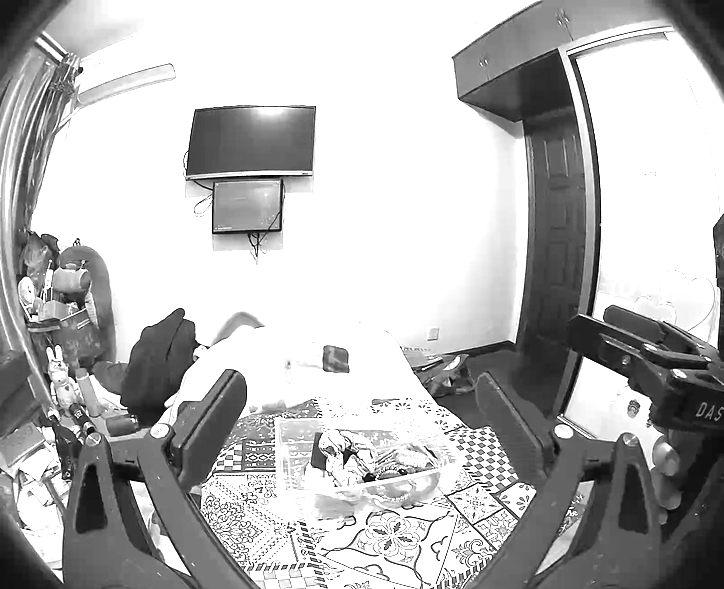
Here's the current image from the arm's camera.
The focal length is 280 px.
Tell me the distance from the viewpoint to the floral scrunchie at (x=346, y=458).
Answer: approximately 0.32 m
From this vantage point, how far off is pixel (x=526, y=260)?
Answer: approximately 2.05 m
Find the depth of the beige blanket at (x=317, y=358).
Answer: approximately 0.81 m
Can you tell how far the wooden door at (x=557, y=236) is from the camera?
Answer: approximately 1.70 m
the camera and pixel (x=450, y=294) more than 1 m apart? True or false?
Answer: true
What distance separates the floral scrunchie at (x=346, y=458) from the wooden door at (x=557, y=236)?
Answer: approximately 2.13 m
